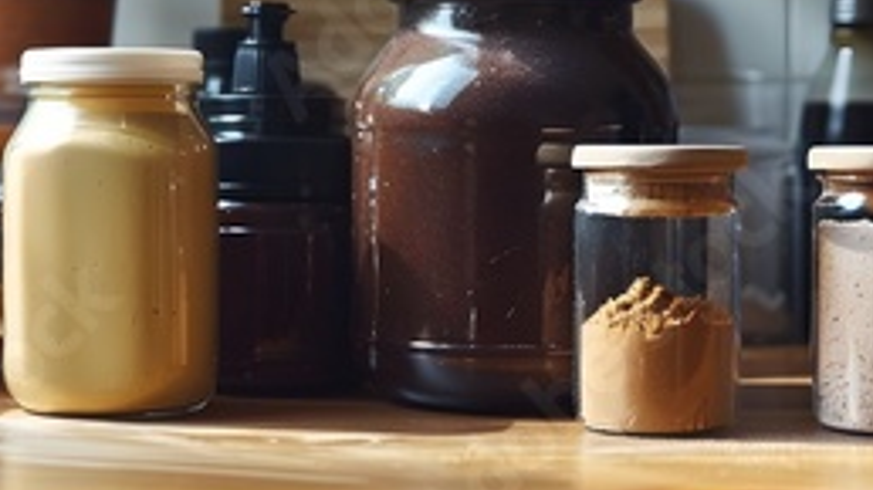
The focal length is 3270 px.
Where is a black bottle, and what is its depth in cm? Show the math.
Location: (279, 214)
Opposite edges: (262, 1), (292, 393)
Size in the image = sqrt((292 - 262)^2 + (393 - 1)^2) = 393 px
True size ≈ 18.0 cm
Distance from the camera = focal length * true size / size in the image = 3270 * 18.0 / 393 = 149.8 cm
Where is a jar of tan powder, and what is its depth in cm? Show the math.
Location: (109, 234)
Opposite edges: (109, 49), (113, 413)
Size in the image = sqrt((113 - 109)^2 + (413 - 49)^2) = 364 px
True size ≈ 15.8 cm
Distance from the camera = focal length * true size / size in the image = 3270 * 15.8 / 364 = 141.9 cm
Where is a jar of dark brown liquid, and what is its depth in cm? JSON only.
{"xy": [488, 147], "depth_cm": 143.8}
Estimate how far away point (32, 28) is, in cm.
164.8
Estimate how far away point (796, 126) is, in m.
1.74
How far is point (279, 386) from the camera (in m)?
1.50
